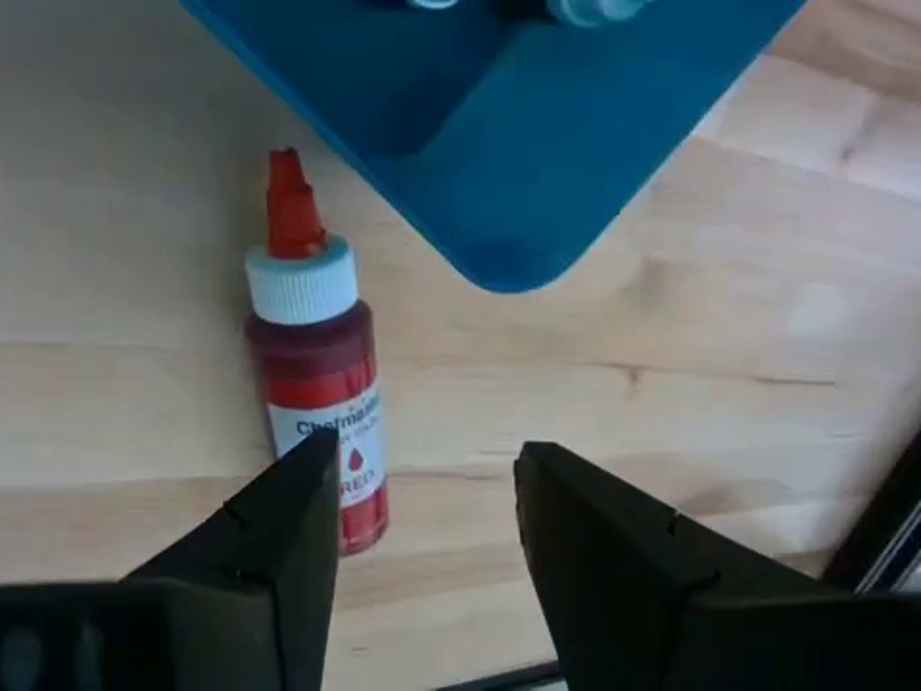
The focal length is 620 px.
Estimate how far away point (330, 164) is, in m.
0.170
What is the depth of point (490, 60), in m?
0.169
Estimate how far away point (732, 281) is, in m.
0.254
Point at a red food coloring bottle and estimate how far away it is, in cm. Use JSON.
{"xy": [311, 323], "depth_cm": 15.7}
